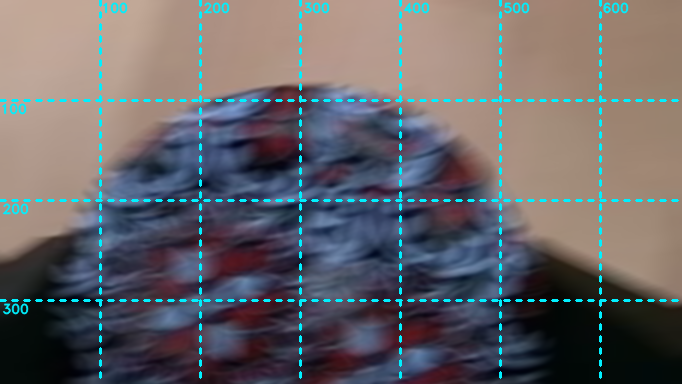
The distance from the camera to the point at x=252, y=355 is 9 cm.
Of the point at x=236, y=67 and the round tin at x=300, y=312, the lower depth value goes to the round tin at x=300, y=312.
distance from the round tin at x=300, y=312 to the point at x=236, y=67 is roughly 11 cm
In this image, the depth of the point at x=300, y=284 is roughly 9 cm.
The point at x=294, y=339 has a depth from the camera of 9 cm.
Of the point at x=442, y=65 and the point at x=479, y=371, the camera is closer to the point at x=479, y=371.
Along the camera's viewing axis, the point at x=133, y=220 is 9 cm out.
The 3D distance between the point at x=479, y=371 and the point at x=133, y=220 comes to 5 cm.
